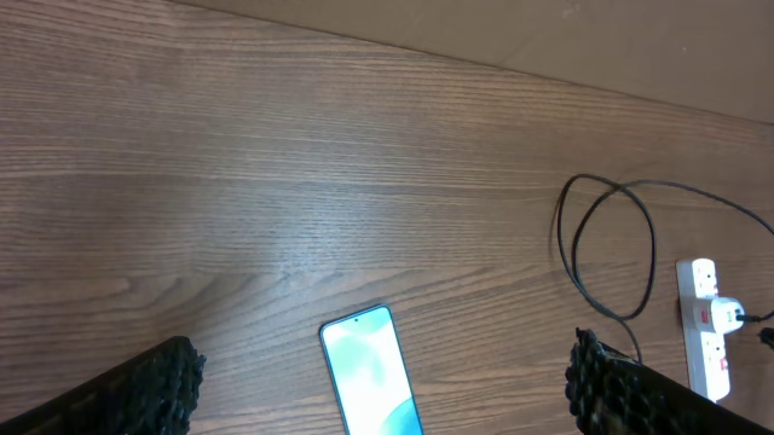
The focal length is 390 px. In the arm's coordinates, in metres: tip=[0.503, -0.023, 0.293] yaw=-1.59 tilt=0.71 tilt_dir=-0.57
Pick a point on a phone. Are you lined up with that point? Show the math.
Phone: at (358, 337)
Spot straight below the gripper: (255, 291)
Error right in the picture: about 0.099 m
Error up in the picture: about -0.046 m
Picture right, in the arm's axes = (cos(yaw), sin(yaw)) = (cos(-1.59), sin(-1.59)) = (-0.019, -1.000)
Picture up, in the arm's axes = (-sin(yaw), cos(yaw)) = (1.000, -0.019)
Move = error right * picture right + error up * picture up = 0.099 * (-0.019, -1.000) + (-0.046) * (1.000, -0.019) = (-0.048, -0.098) m
Goal = tip + move = (0.503, -0.023) + (-0.048, -0.098) = (0.455, -0.121) m
Length of the move = sqrt((-0.048)^2 + (-0.098)^2) = 0.109 m
Lined up (within 0.02 m)? 0.109 >= 0.02, so no
